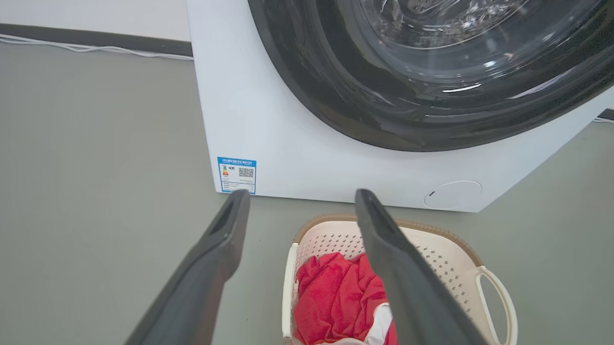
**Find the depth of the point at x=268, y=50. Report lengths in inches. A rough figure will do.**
12 inches

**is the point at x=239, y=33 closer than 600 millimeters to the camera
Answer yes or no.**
Yes

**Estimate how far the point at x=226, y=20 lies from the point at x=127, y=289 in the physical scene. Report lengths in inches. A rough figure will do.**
18 inches

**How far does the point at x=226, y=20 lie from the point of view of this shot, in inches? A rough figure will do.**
12 inches

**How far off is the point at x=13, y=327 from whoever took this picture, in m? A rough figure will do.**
0.38 meters

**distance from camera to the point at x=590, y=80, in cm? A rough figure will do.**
34 centimeters

